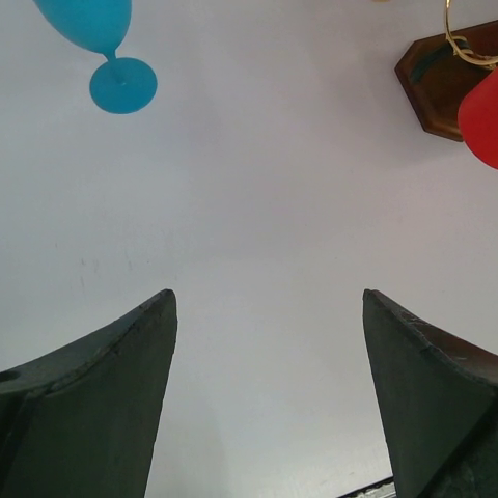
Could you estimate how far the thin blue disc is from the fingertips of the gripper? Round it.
16 inches.
